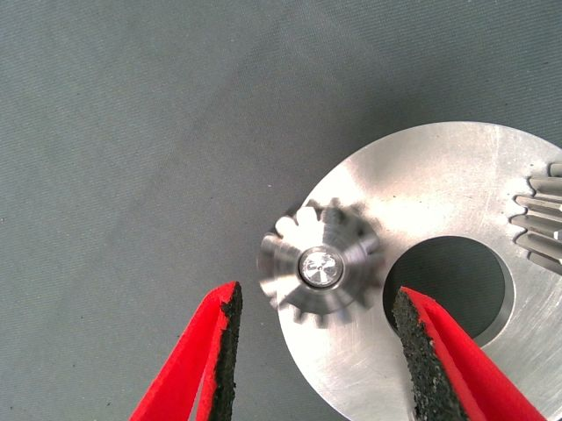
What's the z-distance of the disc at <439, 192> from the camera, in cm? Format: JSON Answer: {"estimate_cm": 13.1}
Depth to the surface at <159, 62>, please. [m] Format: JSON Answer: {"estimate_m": 0.141}
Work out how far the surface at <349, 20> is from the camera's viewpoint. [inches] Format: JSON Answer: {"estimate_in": 5.2}
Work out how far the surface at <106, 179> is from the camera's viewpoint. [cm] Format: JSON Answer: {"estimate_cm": 15.1}
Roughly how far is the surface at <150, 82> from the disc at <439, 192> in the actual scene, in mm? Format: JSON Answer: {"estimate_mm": 126}
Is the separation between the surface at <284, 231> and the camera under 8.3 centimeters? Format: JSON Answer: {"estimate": false}
